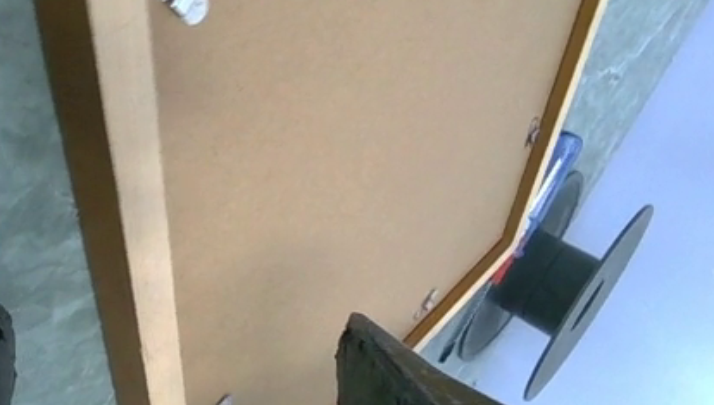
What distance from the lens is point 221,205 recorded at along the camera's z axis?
0.754ft

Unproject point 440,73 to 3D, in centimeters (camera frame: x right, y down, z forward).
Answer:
(3.2, -5.3, 32.1)

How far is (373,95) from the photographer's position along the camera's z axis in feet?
0.921

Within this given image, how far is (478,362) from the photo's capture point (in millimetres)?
803

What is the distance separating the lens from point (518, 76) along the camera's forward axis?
15.96 inches

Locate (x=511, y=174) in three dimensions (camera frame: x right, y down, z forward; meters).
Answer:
(0.091, -0.016, 0.486)

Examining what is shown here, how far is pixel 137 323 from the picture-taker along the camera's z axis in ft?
0.682

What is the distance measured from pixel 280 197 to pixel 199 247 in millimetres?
40

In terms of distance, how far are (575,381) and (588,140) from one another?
298 mm

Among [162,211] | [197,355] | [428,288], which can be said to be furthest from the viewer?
[428,288]

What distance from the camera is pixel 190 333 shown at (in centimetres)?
25.3

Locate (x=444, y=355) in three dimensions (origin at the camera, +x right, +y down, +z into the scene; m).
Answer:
(0.070, 0.129, 0.644)

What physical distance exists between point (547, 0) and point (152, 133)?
26.3 centimetres

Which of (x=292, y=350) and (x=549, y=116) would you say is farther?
(x=549, y=116)

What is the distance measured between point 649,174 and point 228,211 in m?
0.712

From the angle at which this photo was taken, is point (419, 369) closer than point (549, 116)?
Yes

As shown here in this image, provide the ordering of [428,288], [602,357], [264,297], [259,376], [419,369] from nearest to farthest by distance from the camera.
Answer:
1. [419,369]
2. [264,297]
3. [259,376]
4. [428,288]
5. [602,357]

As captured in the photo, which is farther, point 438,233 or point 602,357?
point 602,357

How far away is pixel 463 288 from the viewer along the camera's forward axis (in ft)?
1.703

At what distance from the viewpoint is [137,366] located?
0.735 feet

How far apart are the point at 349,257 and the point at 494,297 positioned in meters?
0.373

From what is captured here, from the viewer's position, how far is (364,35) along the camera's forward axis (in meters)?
0.254

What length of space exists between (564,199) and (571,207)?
2.10 inches
